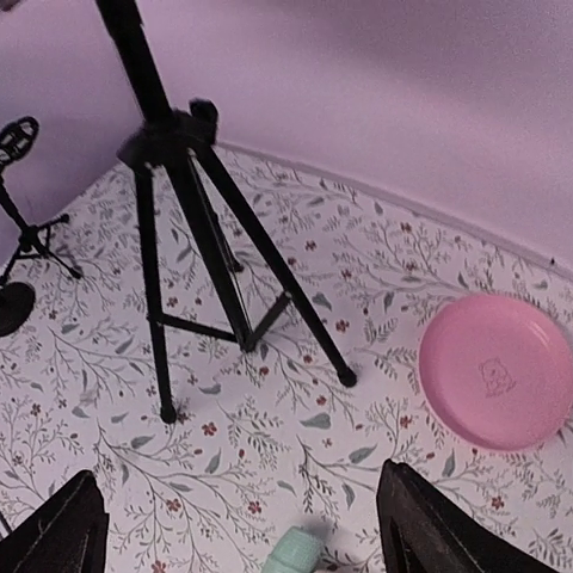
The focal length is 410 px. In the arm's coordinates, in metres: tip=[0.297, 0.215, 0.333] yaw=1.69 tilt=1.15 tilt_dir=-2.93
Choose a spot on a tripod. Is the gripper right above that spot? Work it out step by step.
Tripod: pixel (176, 136)
Going straight down, the gripper lands at: (307, 544)
Error right in the picture ≈ -0.042 m
Error up in the picture ≈ 0.218 m
Picture right, in the arm's axes = (cos(yaw), sin(yaw)) = (cos(1.69), sin(1.69)) = (-0.119, 0.993)
Picture up, in the arm's axes = (-sin(yaw), cos(yaw)) = (-0.993, -0.119)
Move = error right × picture right + error up × picture up = -0.042 × (-0.119, 0.993) + 0.218 × (-0.993, -0.119) = (-0.211, -0.068) m
Target = tip + move = (0.297, 0.215) + (-0.211, -0.068) = (0.086, 0.147) m
Length of the move = √((-0.211)² + (-0.068)²) = 0.222 m
Lined up (within 0.02 m)? 0.222 ≥ 0.02, so no
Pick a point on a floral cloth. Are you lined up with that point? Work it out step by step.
Floral cloth: pixel (273, 448)
Going straight down, the gripper lands at: (307, 544)
Error right in the picture ≈ -0.031 m
Error up in the picture ≈ 0.109 m
Picture right, in the arm's axes = (cos(yaw), sin(yaw)) = (cos(1.69), sin(1.69)) = (-0.119, 0.993)
Picture up, in the arm's axes = (-sin(yaw), cos(yaw)) = (-0.993, -0.119)
Move = error right × picture right + error up × picture up = -0.031 × (-0.119, 0.993) + 0.109 × (-0.993, -0.119) = (-0.105, -0.044) m
Target = tip + move = (0.297, 0.215) + (-0.105, -0.044) = (0.192, 0.171) m
Length of the move = √((-0.105)² + (-0.044)²) = 0.114 m
Lined up (within 0.02 m)? 0.114 ≥ 0.02, so no
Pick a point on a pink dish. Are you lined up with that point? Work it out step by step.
Pink dish: pixel (496, 363)
Going straight down, the gripper lands at: (307, 544)
Error right in the picture ≈ 0.237 m
Error up in the picture ≈ 0.162 m
Picture right, in the arm's axes = (cos(yaw), sin(yaw)) = (cos(1.69), sin(1.69)) = (-0.119, 0.993)
Picture up, in the arm's axes = (-sin(yaw), cos(yaw)) = (-0.993, -0.119)
Move = error right × picture right + error up × picture up = 0.237 × (-0.119, 0.993) + 0.162 × (-0.993, -0.119) = (-0.189, 0.216) m
Target = tip + move = (0.297, 0.215) + (-0.189, 0.216) = (0.108, 0.431) m
Length of the move = √((-0.189)² + 0.216²) = 0.287 m
Lined up (within 0.02 m)? 0.287 ≥ 0.02, so no
